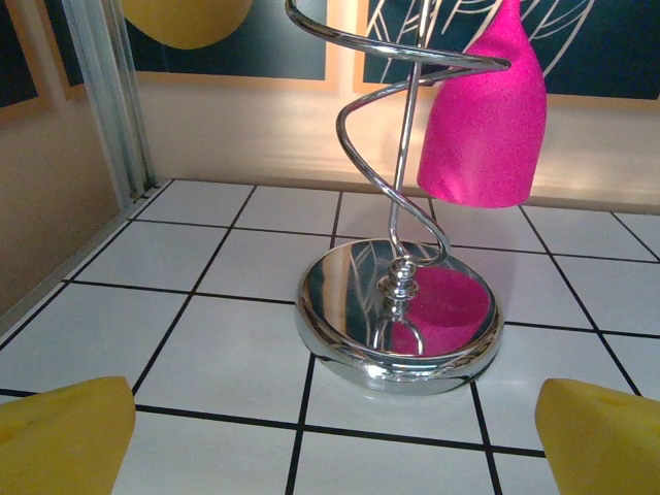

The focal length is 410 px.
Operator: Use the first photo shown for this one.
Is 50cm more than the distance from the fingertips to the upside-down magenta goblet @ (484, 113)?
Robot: yes
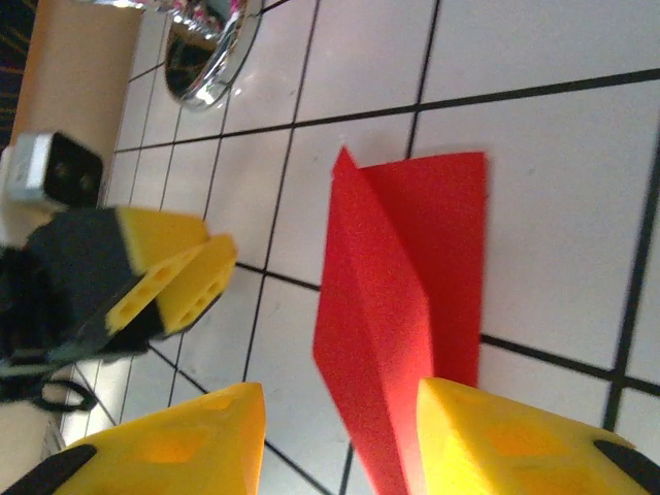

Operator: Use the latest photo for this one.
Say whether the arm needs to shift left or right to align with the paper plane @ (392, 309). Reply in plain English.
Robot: Aligning the TCP with the paper plane @ (392, 309) requires a shift to the right.
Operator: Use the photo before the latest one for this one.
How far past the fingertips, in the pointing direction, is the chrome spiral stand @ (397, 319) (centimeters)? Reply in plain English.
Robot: Counting only the direction the gripper points, the chrome spiral stand @ (397, 319) is ahead of the jaw tips by 15.3cm.
